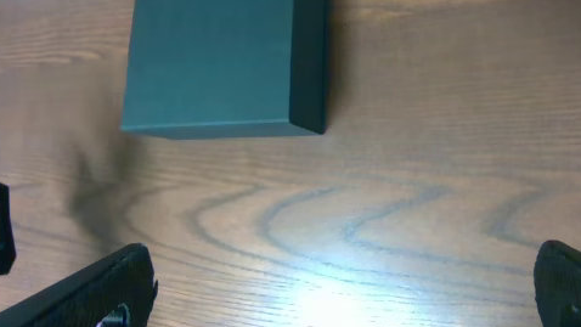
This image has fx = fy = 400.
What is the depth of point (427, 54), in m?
0.40
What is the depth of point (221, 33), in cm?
38.4
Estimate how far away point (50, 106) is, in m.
0.58
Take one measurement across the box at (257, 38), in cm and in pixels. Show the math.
Physical size ~ 21.2 cm
Endpoints: (131, 38), (326, 38)
Size in the image = 326 - 131 = 195 px
